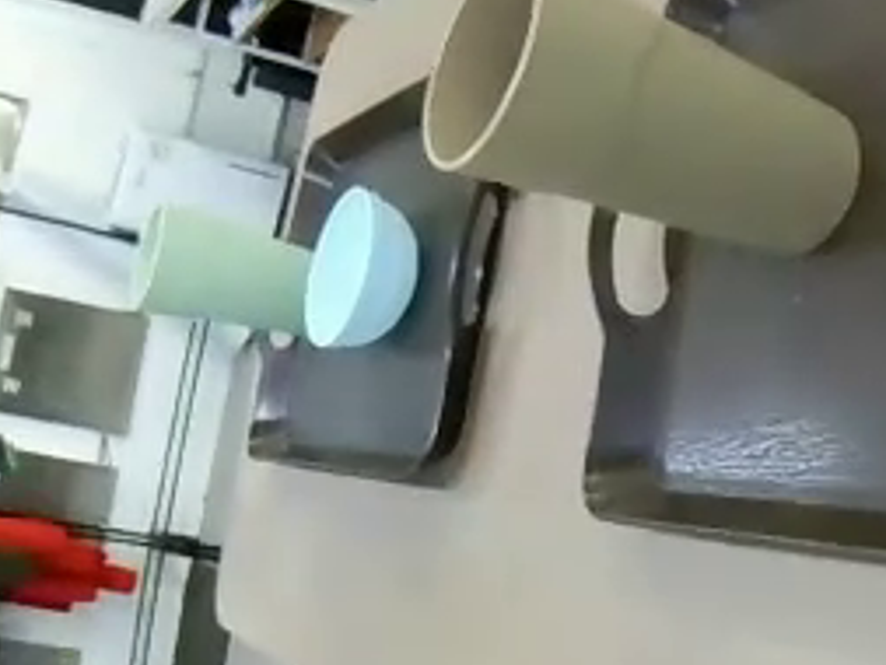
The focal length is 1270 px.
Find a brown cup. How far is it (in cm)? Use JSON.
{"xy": [642, 110], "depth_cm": 43.4}
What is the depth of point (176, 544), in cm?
445.5
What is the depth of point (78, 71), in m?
3.947
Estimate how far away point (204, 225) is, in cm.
92.4
